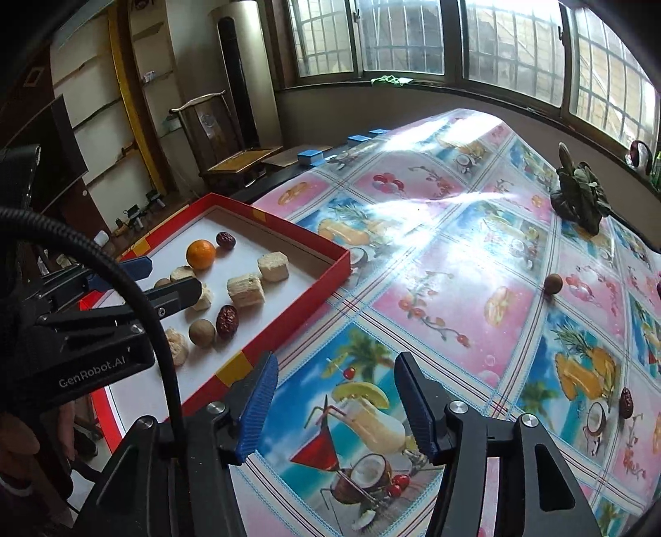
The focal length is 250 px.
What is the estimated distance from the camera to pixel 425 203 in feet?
1.053

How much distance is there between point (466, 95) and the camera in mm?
829

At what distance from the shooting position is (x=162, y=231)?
0.974 ft

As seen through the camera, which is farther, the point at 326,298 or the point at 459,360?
the point at 326,298

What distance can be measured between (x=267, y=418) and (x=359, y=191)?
0.301m

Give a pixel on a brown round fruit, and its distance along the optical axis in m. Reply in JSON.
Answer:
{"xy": [552, 284], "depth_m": 0.188}

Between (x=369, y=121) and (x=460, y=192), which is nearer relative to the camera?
(x=460, y=192)

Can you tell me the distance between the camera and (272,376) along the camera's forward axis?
0.107m

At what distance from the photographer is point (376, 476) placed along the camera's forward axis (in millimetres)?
128

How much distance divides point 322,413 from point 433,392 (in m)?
0.101

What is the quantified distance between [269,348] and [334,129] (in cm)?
173.1

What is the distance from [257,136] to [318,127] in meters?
0.442

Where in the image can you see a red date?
(626, 403)

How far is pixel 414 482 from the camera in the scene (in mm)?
122

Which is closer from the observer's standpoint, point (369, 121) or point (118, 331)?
point (118, 331)

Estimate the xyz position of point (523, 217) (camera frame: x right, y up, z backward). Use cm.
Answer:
(28.2, 11.3, -28.7)

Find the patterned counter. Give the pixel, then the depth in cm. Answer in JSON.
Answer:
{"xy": [434, 264], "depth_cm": 24.2}

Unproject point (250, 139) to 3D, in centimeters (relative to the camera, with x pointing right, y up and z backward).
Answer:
(-61.0, 114.0, -156.6)

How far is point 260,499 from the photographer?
12.2 cm

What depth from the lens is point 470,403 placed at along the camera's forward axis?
0.151 meters
